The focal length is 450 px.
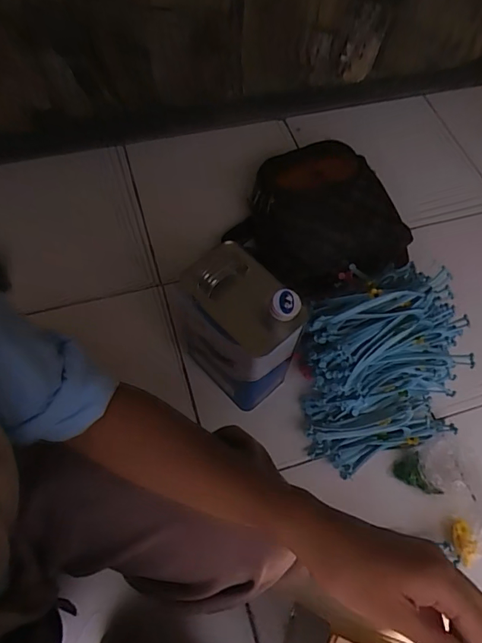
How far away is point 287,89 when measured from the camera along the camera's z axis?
1030 mm

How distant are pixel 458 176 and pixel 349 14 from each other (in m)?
0.404

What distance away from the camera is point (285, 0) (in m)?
0.822

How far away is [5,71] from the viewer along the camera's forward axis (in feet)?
2.673

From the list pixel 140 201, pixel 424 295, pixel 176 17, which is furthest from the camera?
pixel 140 201

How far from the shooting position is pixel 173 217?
0.949m

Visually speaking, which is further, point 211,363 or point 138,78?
point 138,78

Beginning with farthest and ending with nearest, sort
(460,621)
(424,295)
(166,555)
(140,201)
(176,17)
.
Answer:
(140,201) → (176,17) → (424,295) → (166,555) → (460,621)

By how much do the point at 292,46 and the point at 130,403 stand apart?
88.0 centimetres

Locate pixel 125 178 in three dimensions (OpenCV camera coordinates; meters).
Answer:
(-0.249, -0.308, 0.968)

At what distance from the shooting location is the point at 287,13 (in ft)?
2.802

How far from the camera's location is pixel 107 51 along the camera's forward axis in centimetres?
82.3

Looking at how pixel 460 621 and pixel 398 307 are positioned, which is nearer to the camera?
pixel 460 621

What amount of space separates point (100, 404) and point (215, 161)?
2.339 feet

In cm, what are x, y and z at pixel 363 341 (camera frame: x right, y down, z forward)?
(18.7, 3.0, 68.3)

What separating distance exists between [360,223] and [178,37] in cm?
50.3

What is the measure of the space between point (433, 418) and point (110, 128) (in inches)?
33.30

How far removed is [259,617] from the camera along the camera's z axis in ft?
2.040

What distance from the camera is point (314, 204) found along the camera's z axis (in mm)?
795

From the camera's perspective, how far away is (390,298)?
0.677 m

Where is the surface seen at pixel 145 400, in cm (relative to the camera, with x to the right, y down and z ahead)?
(-7.7, 6.3, 36.0)

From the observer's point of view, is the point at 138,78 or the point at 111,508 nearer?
the point at 111,508

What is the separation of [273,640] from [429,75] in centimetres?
121.4
